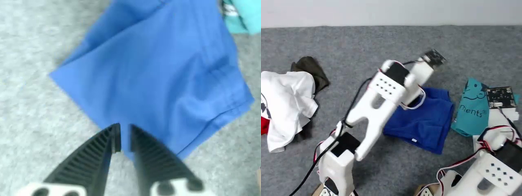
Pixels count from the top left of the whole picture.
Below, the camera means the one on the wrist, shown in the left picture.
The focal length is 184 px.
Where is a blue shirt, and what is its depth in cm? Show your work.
Position in the image: (163, 73)
Opposite edges: (105, 10), (220, 128)
Span in pixels = sqrt((220 - 105)^2 + (128 - 10)^2) = 165 px
True span ≈ 17.3 cm
Depth = focal length * true span / span in pixels = 184 * 17.3 / 165 = 19.3 cm
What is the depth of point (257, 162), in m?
0.226
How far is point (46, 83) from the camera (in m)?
0.221
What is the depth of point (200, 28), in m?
0.182
